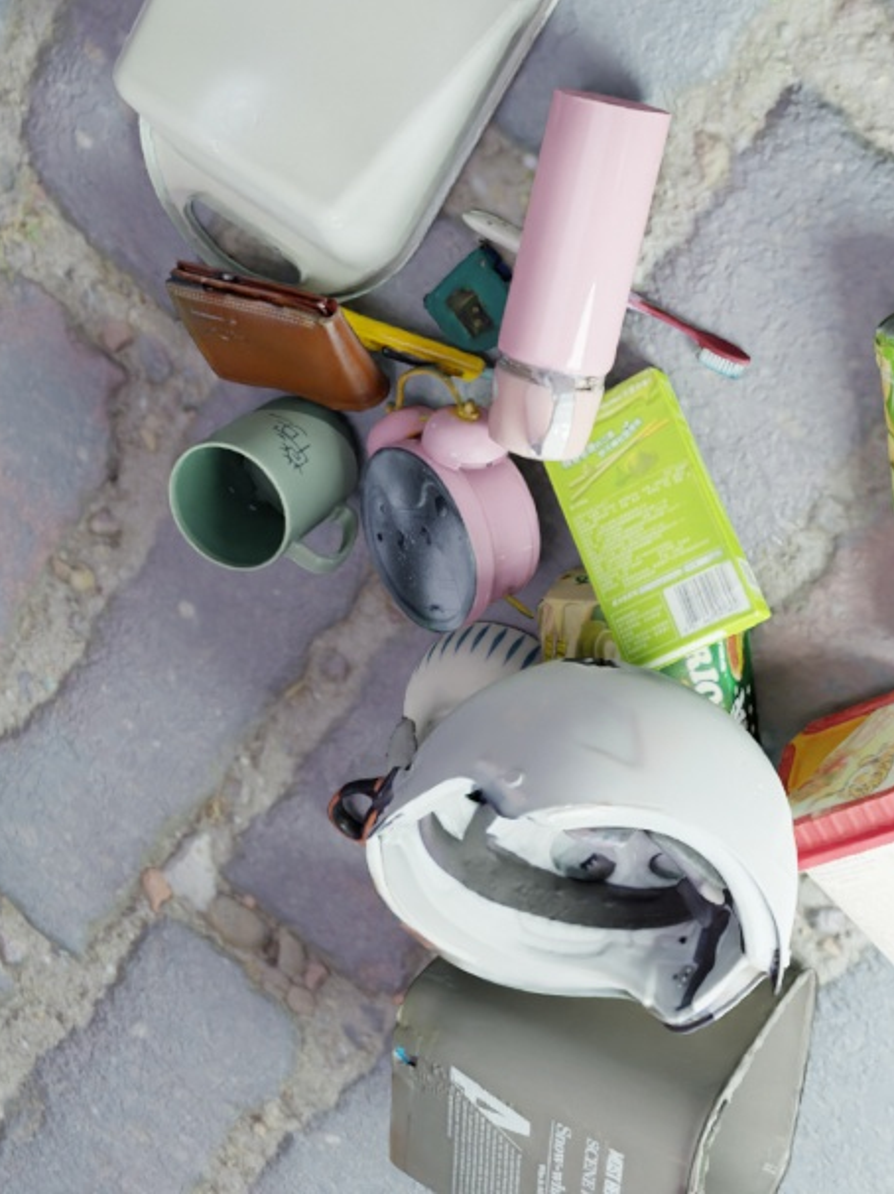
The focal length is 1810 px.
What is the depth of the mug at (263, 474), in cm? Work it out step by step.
Edges: (167, 483), (357, 483)
Real size across the line of sight ≈ 11.8 cm
Size in pixels = 357 - 167 = 190 px
Depth = focal length · real size / size in pixels = 1810 · 11.8 / 190 = 112.4 cm
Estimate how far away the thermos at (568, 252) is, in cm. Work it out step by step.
Edges: (615, 97), (531, 458)
Real size across the line of sight ≈ 20.2 cm
Size in pixels = √((615 - 531)² + (458 - 97)²) = 371 px
Depth = focal length · real size / size in pixels = 1810 · 20.2 / 371 = 98.5 cm
